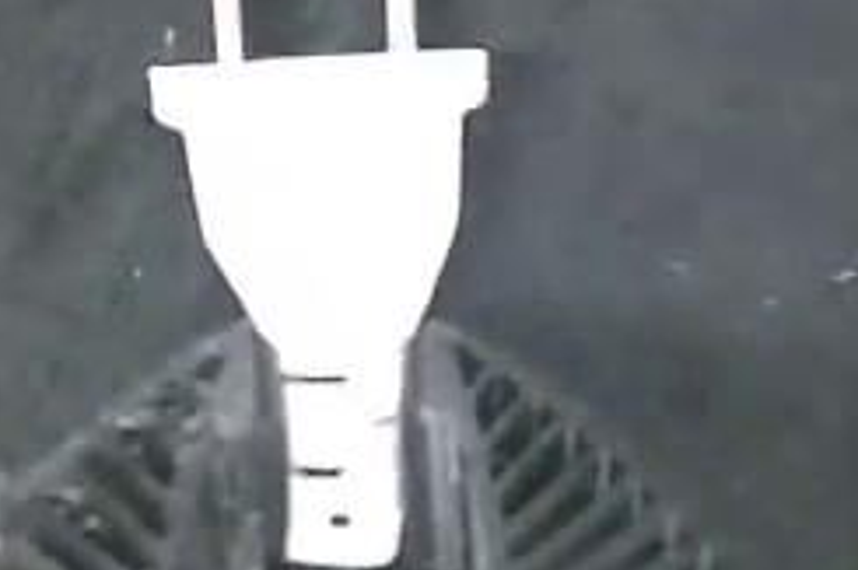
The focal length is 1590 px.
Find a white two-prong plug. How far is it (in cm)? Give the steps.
Location: (320, 173)
Edges: (189, 176), (458, 228)
Size in pixels = √((458 - 189)² + (228 - 176)²) = 274 px
Physical size ≈ 2.1 cm
Depth = focal length · physical size / size in pixels = 1590 · 2.1 / 274 = 12.2 cm
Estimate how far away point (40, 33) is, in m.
0.120
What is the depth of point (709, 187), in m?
0.129
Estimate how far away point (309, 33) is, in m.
0.123
